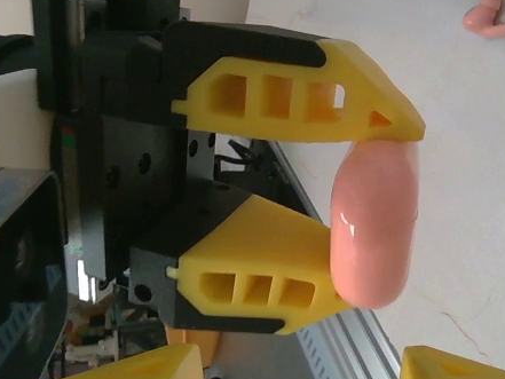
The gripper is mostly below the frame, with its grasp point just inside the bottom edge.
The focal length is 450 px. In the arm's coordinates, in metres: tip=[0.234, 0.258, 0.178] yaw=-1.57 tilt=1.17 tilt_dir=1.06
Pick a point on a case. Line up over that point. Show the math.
Case: at (376, 224)
Going straight down, the gripper lands at: (302, 364)
Gap right in the picture ≈ -0.003 m
Gap up in the picture ≈ 0.029 m
Picture right, in the arm's axes = (cos(yaw), sin(yaw)) = (cos(-1.57), sin(-1.57)) = (0.001, -1.000)
Picture up, in the arm's axes = (-sin(yaw), cos(yaw)) = (1.000, 0.001)
Move = gap right × picture right + gap up × picture up = -0.003 × (0.001, -1.000) + 0.029 × (1.000, 0.001) = (0.029, 0.003) m
New position = tip + move = (0.234, 0.258) + (0.029, 0.003) = (0.263, 0.261) m
Length of the move = √(0.029² + 0.003²) = 0.029 m
Lined up before the move (within 0.02 m)? 0.029 ≥ 0.02, so no
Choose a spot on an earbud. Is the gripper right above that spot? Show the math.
Earbud: at (488, 17)
Going straight down, the gripper lands at: (302, 364)
Gap right in the picture ≈ -0.091 m, after correcting for the viewing angle (in raw pixels, the point is right of the landing spot)
Gap up in the picture ≈ 0.136 m
Picture right, in the arm's axes = (cos(yaw), sin(yaw)) = (cos(-1.57), sin(-1.57)) = (0.001, -1.000)
Picture up, in the arm's axes = (-sin(yaw), cos(yaw)) = (1.000, 0.001)
Move = gap right × picture right + gap up × picture up = -0.091 × (0.001, -1.000) + 0.136 × (1.000, 0.001) = (0.136, 0.091) m
New position = tip + move = (0.234, 0.258) + (0.136, 0.091) = (0.370, 0.349) m
Length of the move = √(0.136² + 0.091²) = 0.164 m
Lined up (within 0.02 m)? 0.164 ≥ 0.02, so no
